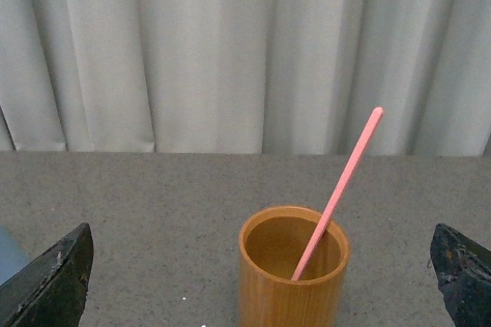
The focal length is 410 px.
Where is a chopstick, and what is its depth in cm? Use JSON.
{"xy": [339, 188], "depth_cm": 29.6}
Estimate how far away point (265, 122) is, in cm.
69.3
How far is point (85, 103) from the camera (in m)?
0.615
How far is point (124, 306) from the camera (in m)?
0.413
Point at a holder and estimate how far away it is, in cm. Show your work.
Position in the image: (292, 302)
Edge pixels: (238, 294), (339, 296)
Apparent size = √((339 - 238)² + (296 - 294)²) = 101 px
True size ≈ 7.5 cm
Distance from the camera = focal length · true size / apparent size = 410 · 7.5 / 101 = 30.4 cm
